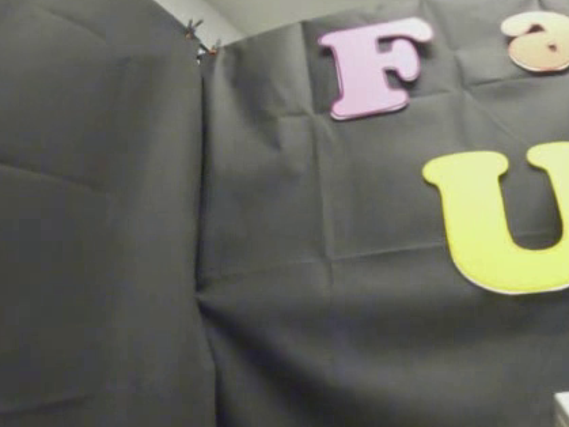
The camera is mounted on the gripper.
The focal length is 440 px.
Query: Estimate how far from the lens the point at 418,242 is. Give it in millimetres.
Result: 796
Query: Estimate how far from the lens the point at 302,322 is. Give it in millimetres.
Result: 809
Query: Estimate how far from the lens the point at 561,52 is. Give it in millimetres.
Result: 872
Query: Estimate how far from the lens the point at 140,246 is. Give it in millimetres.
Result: 792
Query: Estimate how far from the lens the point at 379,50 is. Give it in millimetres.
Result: 1087
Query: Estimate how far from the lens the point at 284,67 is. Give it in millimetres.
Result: 1157
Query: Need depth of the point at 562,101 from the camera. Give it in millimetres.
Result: 820
